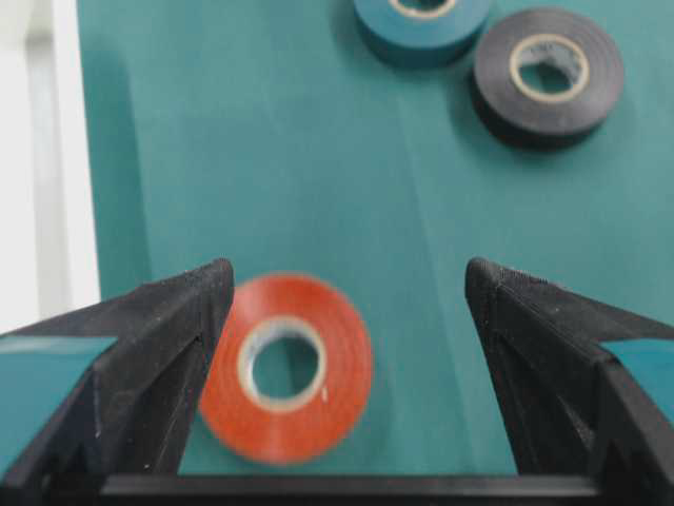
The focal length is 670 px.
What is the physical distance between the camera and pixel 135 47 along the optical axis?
0.356 meters

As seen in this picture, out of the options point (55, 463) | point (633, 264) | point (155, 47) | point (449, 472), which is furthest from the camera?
point (155, 47)

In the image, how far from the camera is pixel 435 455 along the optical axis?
27.7 cm

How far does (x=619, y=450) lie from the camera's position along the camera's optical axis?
0.291ft

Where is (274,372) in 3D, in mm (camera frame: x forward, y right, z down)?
(292, -23, 54)

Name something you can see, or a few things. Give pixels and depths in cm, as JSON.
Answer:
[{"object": "roll", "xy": [285, 369], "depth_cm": 29.3}]

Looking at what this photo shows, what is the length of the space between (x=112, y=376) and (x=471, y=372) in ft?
0.702

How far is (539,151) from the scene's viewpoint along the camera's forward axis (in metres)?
0.322

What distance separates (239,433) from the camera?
266mm

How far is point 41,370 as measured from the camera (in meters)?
0.094

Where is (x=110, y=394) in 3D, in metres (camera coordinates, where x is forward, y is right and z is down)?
(0.099, -0.032, 0.022)

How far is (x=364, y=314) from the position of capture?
300mm

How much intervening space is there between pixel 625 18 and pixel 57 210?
0.304 metres

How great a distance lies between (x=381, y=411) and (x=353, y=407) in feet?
0.072

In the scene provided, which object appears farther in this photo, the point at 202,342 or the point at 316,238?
the point at 316,238

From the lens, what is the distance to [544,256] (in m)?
0.305

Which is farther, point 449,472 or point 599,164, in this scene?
point 599,164

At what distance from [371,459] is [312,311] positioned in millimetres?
66
